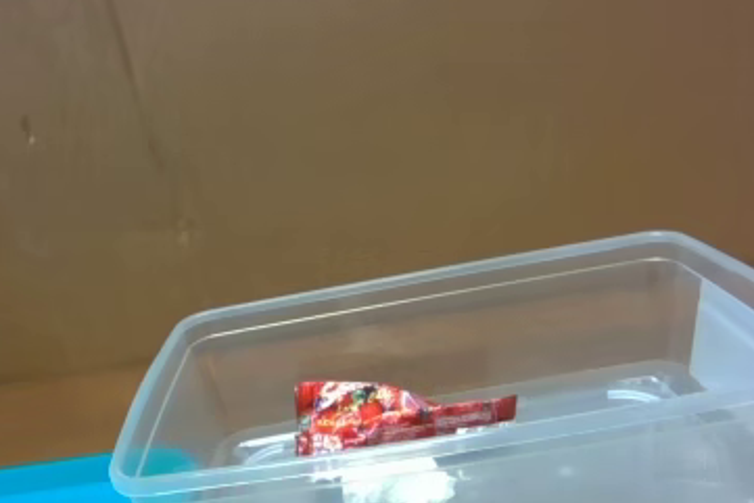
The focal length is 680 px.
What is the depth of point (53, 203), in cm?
59.1
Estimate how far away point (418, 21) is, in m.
0.51
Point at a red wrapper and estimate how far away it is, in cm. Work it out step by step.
Position in the image: (354, 416)
Edges: (299, 418), (512, 418)
Apparent size = 512 − 299 = 213 px
Real size ≈ 12.9 cm
Distance = focal length × real size ÷ apparent size = 680 × 12.9 ÷ 213 = 41.2 cm
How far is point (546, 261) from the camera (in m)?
0.41
